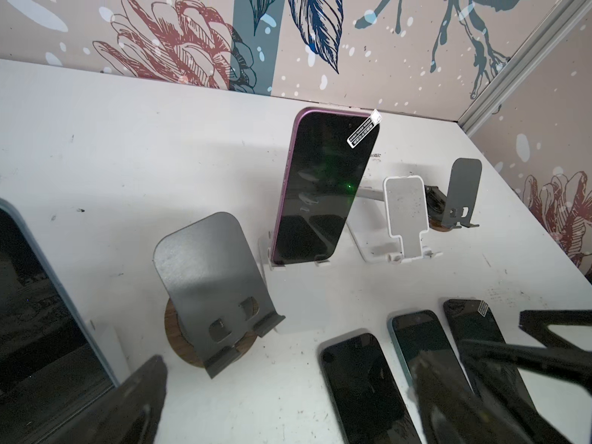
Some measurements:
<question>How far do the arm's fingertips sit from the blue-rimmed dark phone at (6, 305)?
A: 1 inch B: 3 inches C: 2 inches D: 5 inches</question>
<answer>D</answer>
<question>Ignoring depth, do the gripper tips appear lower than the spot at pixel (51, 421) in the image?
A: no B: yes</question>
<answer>A</answer>
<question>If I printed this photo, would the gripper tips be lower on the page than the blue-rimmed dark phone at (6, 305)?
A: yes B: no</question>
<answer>A</answer>
